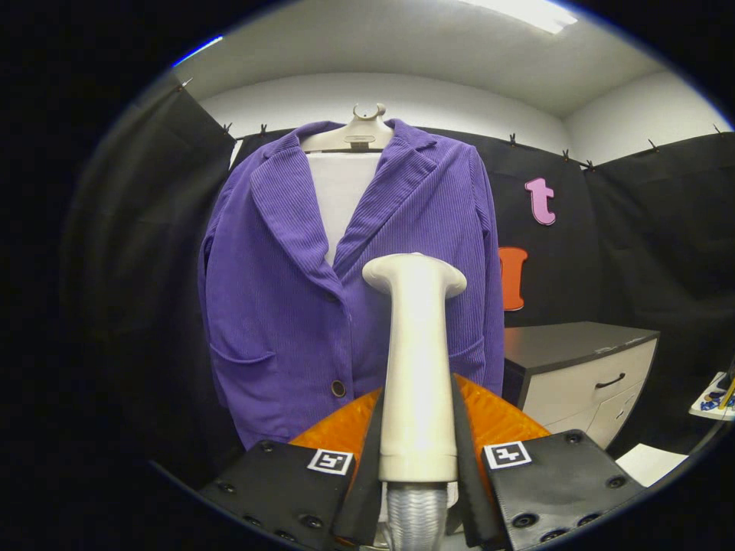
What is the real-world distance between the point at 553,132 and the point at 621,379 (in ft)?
9.096

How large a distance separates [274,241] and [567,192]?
1.495m

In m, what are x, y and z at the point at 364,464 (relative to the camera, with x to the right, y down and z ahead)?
(-0.006, 0.072, 0.061)

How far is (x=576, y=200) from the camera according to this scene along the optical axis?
3.267 ft

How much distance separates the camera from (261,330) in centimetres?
28.5

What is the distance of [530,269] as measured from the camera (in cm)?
98.3

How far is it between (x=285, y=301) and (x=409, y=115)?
2053 millimetres

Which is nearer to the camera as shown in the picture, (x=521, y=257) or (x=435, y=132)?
(x=521, y=257)

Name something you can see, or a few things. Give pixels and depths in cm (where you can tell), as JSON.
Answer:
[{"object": "hanger", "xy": [357, 136]}, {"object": "garment steamer", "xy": [416, 360], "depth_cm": 12.1}]

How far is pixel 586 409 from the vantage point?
0.295 metres

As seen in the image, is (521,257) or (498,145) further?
(498,145)

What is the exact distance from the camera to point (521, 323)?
3.195ft

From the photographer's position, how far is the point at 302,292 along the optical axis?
0.922 feet

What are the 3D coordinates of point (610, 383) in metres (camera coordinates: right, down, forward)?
(0.495, 0.266, 0.286)

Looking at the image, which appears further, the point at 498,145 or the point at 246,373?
the point at 498,145

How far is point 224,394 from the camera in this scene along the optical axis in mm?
280

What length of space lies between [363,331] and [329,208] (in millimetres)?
185

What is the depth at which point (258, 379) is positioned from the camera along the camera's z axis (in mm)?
272
